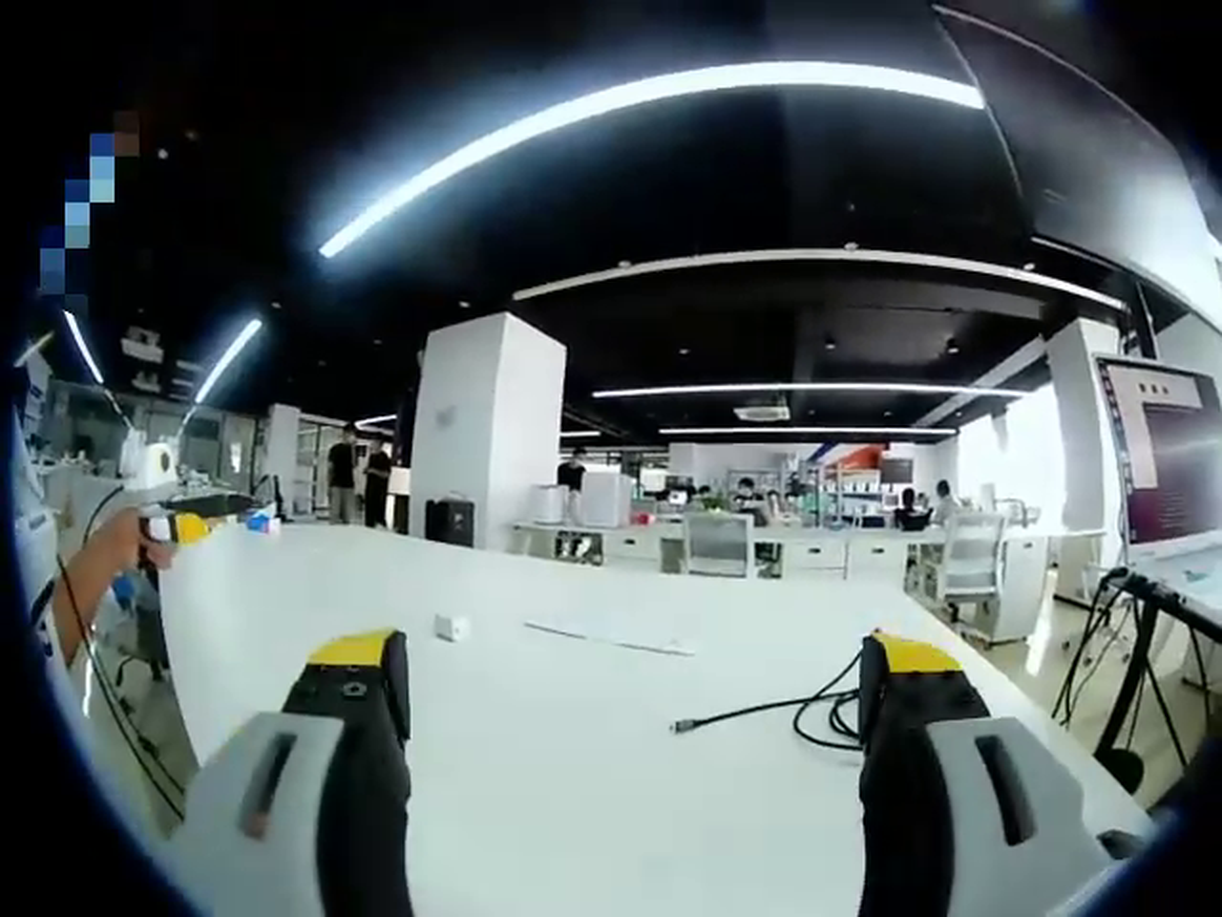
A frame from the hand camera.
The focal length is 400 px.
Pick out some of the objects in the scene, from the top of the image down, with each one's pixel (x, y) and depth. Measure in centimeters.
- office chair: [715, 543], 244.3 cm
- white power adapter: [445, 627], 53.6 cm

